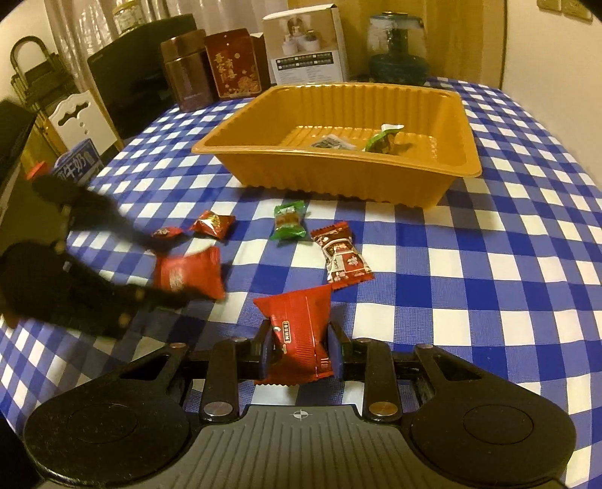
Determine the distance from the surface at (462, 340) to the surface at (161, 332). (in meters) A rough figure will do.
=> It's about 0.22 m.
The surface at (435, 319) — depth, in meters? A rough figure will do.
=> It's about 0.17 m away.
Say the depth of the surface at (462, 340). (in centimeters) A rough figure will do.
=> The camera is 16 cm from the surface at (462, 340).
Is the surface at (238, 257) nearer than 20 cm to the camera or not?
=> no
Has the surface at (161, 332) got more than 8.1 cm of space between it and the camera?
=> yes
